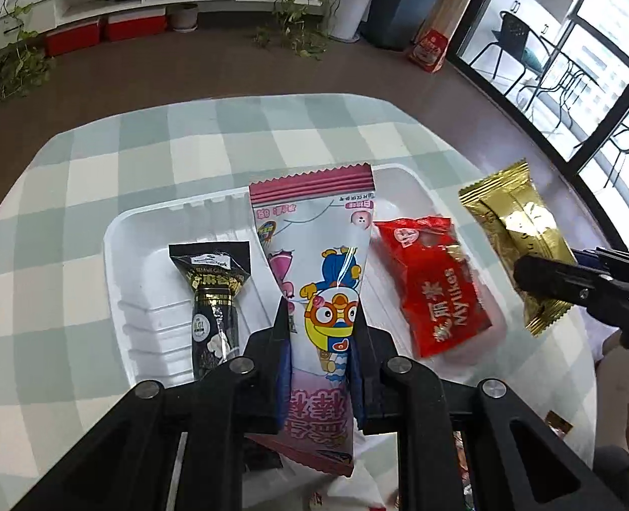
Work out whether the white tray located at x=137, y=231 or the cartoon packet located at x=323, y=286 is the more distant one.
The white tray.

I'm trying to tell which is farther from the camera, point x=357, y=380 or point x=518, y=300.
The more distant is point x=518, y=300.

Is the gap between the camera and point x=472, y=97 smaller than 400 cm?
Yes

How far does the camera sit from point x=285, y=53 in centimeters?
Looks like 138.9 cm.

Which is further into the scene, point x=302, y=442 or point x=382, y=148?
Point x=382, y=148 is the more distant one.

